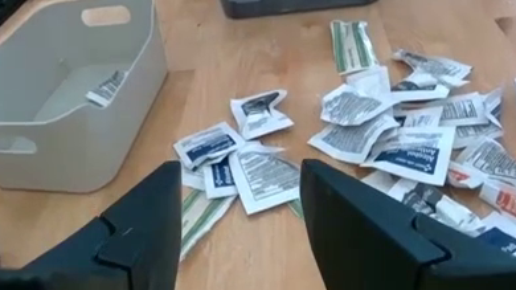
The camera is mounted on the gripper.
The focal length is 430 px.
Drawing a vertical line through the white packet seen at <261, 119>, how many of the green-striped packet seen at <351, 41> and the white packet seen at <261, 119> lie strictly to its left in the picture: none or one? none
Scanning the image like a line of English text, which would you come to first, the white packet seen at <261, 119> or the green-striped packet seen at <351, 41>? the white packet
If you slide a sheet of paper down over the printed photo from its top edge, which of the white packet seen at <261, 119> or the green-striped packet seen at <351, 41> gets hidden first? the green-striped packet
